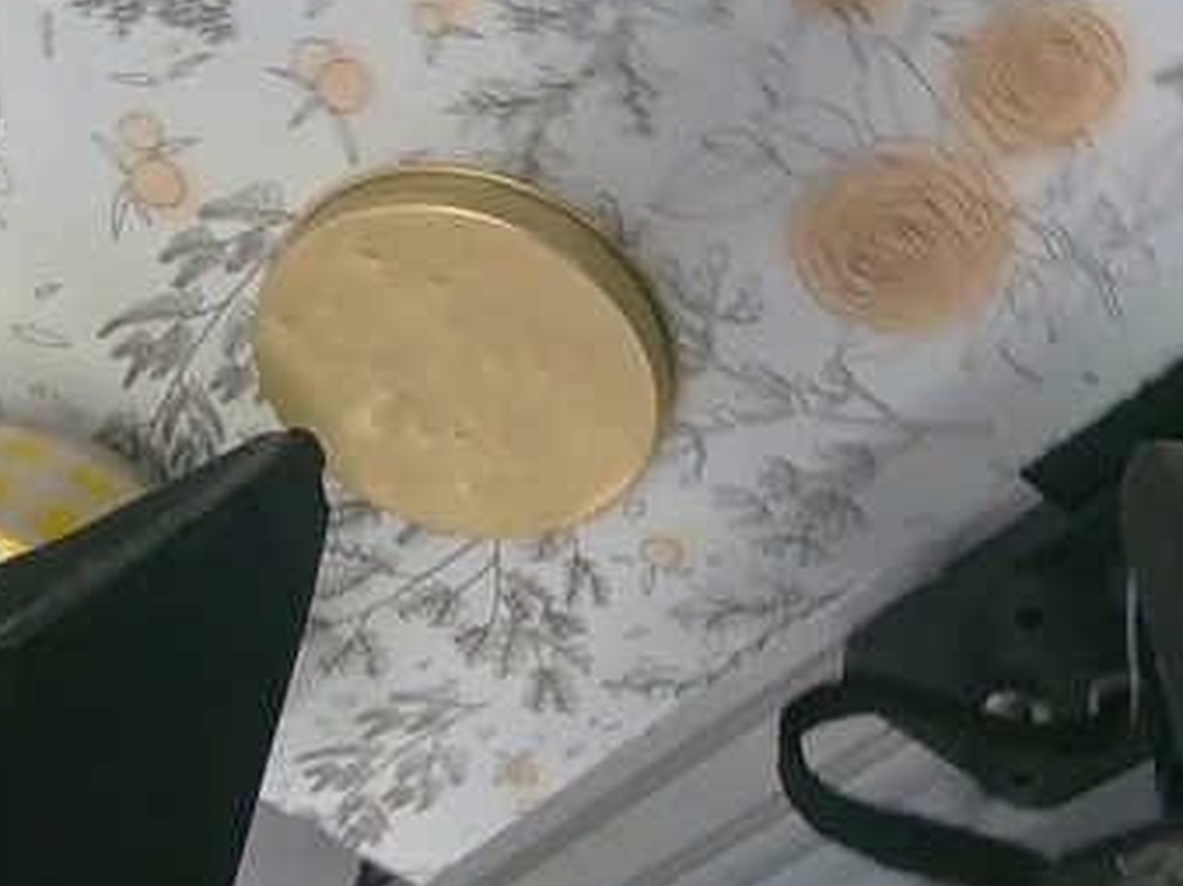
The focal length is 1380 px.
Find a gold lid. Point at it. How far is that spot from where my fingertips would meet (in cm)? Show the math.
Where the fingertips would meet: at (722, 466), depth ≈ 14.9 cm
Gold lid: at (463, 337), depth ≈ 26.2 cm
Ahead = object depth - fingertip depth = 26.2 - 14.9 = 11.3 cm
Right of the fingertips ≈ -5.0 cm
Down from the fingertips ≈ -1.1 cm
Total distance = √(ahead² + right² + down²) = √(11.3² + (-5.0)² + (-1.1)²) = 12.4 cm
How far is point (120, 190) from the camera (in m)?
0.267
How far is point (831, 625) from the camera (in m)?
0.315
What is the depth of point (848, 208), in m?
0.247
